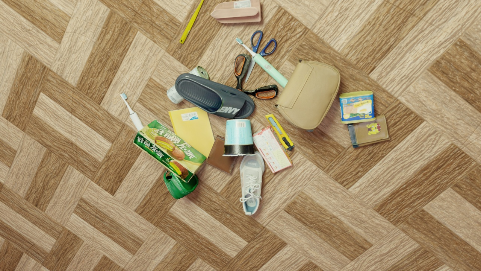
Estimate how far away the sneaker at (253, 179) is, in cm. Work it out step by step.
Edges: (255, 151), (254, 213)
Physical span across the line of sight ≈ 21.9 cm
Span in pixels = √((255 - 254)² + (213 - 151)²) = 62 px
Focal length ≈ 340 px
Distance from the camera = focal length × physical span / span in pixels = 340 × 21.9 / 62 = 120.1 cm
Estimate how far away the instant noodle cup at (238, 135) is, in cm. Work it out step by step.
Edges: (238, 119), (238, 156)
Physical span across the line of sight ≈ 12.2 cm
Span in pixels = 156 - 119 = 37 px
Distance from the camera = focal length × physical span / span in pixels = 340 × 12.2 / 37 = 112.1 cm
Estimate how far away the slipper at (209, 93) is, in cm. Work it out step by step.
Edges: (174, 85), (253, 111)
Physical span across the line of sight ≈ 26.5 cm
Span in pixels = √((253 - 174)² + (111 - 85)²) = 83 px
Distance from the camera = focal length × physical span / span in pixels = 340 × 26.5 / 83 = 108.6 cm
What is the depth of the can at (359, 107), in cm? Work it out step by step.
Edges: (340, 108), (373, 105)
Physical span across the line of sight ≈ 10.2 cm
Span in pixels = √((373 - 340)² + (108 - 105)²) = 33 px
Distance from the camera = focal length × physical span / span in pixels = 340 × 10.2 / 33 = 105.1 cm
